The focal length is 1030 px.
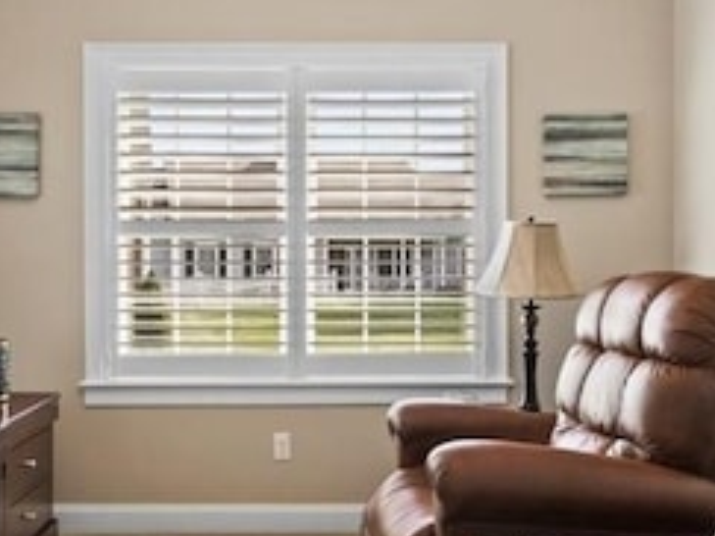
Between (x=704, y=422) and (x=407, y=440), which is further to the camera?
(x=407, y=440)

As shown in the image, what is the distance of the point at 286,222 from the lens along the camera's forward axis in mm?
4288

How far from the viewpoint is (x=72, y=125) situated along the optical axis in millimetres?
4172

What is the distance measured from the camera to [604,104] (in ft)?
14.1

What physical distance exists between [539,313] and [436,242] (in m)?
0.51

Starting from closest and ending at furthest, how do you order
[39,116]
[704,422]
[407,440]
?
[704,422] < [407,440] < [39,116]

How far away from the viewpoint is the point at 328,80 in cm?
426

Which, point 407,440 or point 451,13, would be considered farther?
point 451,13

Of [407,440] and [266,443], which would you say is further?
[266,443]

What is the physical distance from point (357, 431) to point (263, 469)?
419 mm

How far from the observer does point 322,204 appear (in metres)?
4.30

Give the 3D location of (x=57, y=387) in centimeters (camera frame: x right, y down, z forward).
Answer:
(-124, 49, 419)

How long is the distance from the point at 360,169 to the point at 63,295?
4.38 feet

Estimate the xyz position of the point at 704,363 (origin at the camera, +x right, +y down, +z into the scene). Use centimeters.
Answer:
(88, 24, 264)

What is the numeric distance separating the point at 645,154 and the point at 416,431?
67.5 inches

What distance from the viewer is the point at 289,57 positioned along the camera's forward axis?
13.8 ft

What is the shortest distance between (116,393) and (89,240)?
2.09ft

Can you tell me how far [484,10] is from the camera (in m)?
4.24

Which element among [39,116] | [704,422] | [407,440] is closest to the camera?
[704,422]

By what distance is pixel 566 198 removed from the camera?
4.28m

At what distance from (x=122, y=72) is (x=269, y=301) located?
113 cm

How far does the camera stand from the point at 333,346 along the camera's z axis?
4.31 m

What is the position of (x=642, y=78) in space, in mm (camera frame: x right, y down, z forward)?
(1177, -787, 4301)
